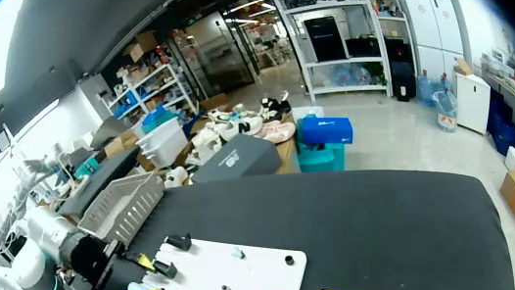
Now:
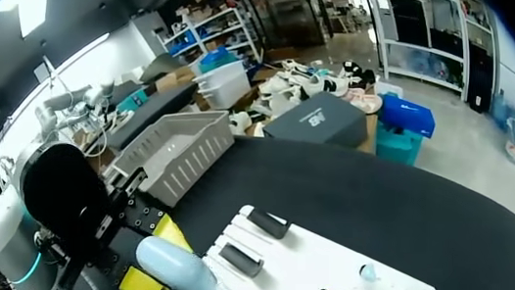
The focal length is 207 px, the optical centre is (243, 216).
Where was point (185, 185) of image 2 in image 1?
[131, 232]
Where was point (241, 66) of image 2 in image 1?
[176, 122]
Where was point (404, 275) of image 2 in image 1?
[274, 250]
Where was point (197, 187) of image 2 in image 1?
[140, 232]
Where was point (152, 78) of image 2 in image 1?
[101, 144]
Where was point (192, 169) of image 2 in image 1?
[134, 219]
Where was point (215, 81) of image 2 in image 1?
[156, 142]
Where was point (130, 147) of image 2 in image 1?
[89, 211]
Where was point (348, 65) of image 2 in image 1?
[264, 101]
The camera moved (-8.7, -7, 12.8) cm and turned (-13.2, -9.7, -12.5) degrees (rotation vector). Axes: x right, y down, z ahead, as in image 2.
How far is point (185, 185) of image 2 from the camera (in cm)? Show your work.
In image 1: (131, 232)
Lens distortion: too large to triangulate
Depth ≈ 41.2 cm
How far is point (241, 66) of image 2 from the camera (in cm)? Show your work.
In image 1: (176, 122)
Lens distortion: too large to triangulate
Depth ≈ 145.8 cm
